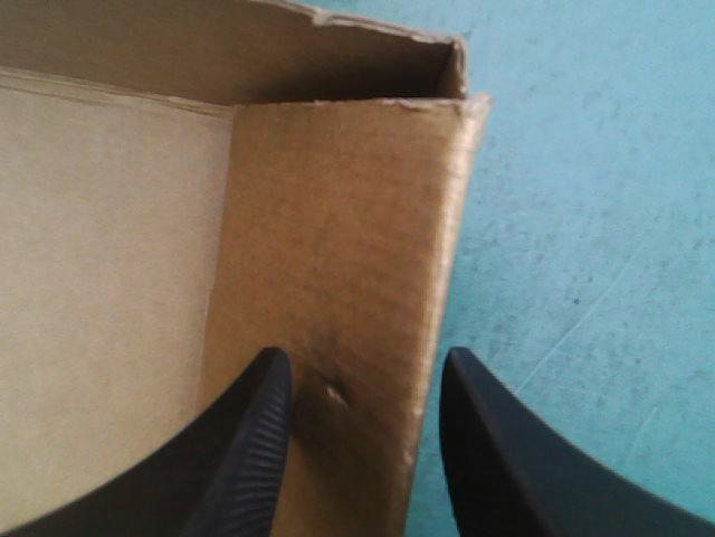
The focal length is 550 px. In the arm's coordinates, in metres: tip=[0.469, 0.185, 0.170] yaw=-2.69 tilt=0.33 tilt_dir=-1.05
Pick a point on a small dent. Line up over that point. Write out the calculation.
Small dent: pixel (333, 393)
Spot straight below the gripper: (362, 387)
Offset right in the picture ≈ -0.006 m
Offset up in the picture ≈ -0.001 m
Picture right, in the arm's axes = (cos(yaw), sin(yaw)) = (cos(-2.69), sin(-2.69)) = (-0.900, -0.436)
Picture up, in the arm's axes = (-sin(yaw), cos(yaw)) = (0.436, -0.900)
Move = offset right × picture right + offset up × picture up = -0.006 × (-0.900, -0.436) + (-0.001) × (0.436, -0.900) = (0.005, 0.004) m
New position = tip + move = (0.469, 0.185) + (0.005, 0.004) = (0.474, 0.189) m
Distance to move = √(0.005² + 0.004²) = 0.006 m
Lined up before the move (within 0.02 m)? 0.006 < 0.02, so yes
